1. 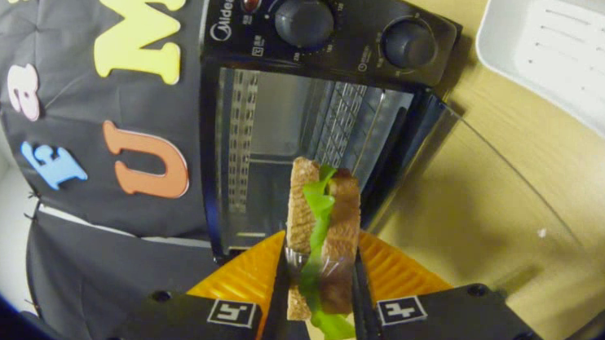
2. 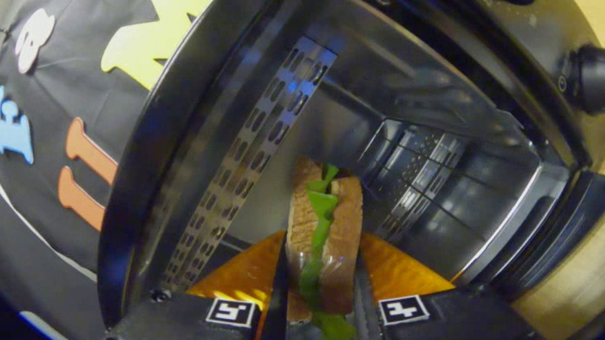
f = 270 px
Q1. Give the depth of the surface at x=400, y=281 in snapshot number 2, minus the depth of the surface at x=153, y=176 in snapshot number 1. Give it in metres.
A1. -0.695

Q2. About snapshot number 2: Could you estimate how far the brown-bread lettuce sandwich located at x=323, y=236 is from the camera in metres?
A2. 0.114

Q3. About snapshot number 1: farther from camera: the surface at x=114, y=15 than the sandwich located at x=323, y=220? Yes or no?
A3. yes

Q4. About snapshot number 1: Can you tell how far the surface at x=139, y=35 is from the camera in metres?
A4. 0.466

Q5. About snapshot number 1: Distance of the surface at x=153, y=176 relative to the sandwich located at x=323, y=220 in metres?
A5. 0.835

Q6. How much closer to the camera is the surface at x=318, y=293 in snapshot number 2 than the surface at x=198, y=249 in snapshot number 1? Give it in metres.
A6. 0.925

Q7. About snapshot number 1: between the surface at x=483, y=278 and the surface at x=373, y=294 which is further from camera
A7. surface at x=483, y=278

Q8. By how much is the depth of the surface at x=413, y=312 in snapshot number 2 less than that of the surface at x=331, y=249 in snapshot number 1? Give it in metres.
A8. 0.052

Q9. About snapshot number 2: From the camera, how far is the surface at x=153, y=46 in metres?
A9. 0.437

